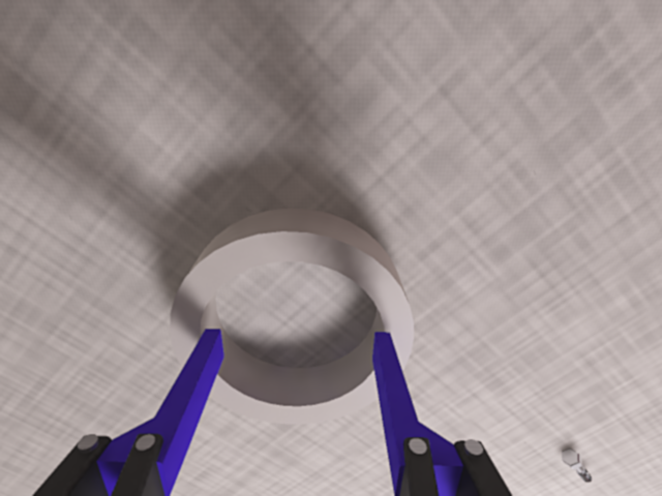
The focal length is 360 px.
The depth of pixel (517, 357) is 18.8 cm.
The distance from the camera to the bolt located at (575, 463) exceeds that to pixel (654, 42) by 8.8 cm.
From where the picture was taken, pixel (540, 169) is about 14.5 cm away.
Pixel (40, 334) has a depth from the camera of 17.6 cm.
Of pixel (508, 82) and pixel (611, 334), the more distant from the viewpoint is pixel (611, 334).
